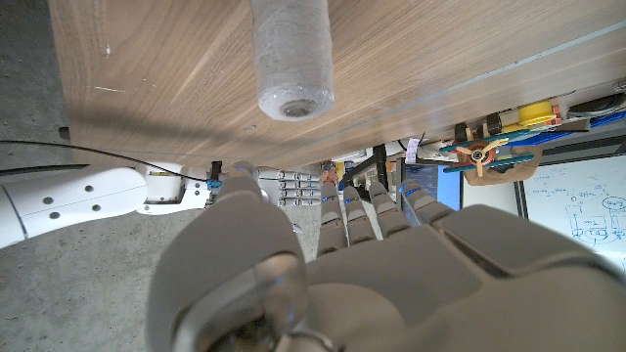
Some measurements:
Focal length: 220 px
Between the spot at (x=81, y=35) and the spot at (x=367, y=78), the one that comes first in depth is the spot at (x=81, y=35).
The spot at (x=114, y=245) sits 68 cm from the camera.
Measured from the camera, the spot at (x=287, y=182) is 53 cm away.
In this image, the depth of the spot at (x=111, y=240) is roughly 68 cm.
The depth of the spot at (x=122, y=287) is 68 cm.
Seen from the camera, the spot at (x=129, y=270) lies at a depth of 70 cm.
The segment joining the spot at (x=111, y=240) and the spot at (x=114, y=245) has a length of 2 cm.
